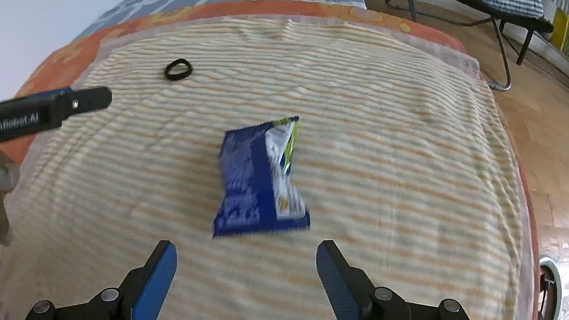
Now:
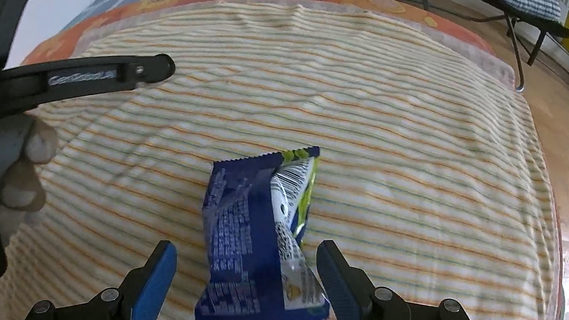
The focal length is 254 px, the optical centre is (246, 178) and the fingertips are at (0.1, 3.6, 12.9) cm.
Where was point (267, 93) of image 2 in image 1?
[263, 86]
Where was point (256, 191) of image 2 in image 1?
[256, 141]
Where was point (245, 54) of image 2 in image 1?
[247, 59]
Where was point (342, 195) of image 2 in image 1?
[317, 148]
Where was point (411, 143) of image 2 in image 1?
[371, 116]
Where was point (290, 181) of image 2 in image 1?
[278, 135]
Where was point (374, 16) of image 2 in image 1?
[350, 26]
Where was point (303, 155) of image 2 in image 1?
[287, 121]
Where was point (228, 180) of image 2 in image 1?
[236, 141]
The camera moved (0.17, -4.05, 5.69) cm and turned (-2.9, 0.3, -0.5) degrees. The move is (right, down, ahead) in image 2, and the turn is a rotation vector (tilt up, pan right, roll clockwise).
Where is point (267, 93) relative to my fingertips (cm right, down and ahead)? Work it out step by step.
Match in image 1: (263, 86)
Lens distortion: too large to triangulate
Depth by eye ≈ 17.4 cm
Right of the camera ≈ 1.5 cm
Down from the camera ≈ -6.1 cm
Offset = (right, down, depth) - fingertips = (1.5, -6.1, 17.4) - (0.1, 3.6, 12.9) = (1.4, -9.7, 4.5) cm
If I closed now, would that point be between the fingertips? no
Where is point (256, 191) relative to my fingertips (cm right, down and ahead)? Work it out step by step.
Match in image 1: (256, 141)
Lens distortion: small
With the camera's turn undone = (256, 141) rotated by (2.9, -0.3, 0.5) degrees = (255, 128)
Shift in y = 128 - 191 = -63 px
Pixels from centre = 128 - 178 = -50 px
Depth = (focal length × move down - pixels from centre × move ahead) / shift = (254 × (-4.05) - (-50) × 5.69) / (-63) = (-1028.7 - (-284.5)) / (-63) = -744.2 / (-63) = 11.8 cm
Right of the camera = (x - centre x) × depth / focal length = (256 - 246) × 11.8 / 254 = 0.5 cm
Down from the camera = (y - centre y) × depth / focal length = (191 - 178) × 11.8 / 254 = 0.6 cm
Offset = (right, down, depth) - fingertips = (0.5, 0.6, 11.8) - (0.1, 3.6, 12.9) = (0.4, -3.0, -1.1) cm
If I closed now, would that point be between the fingertips? no
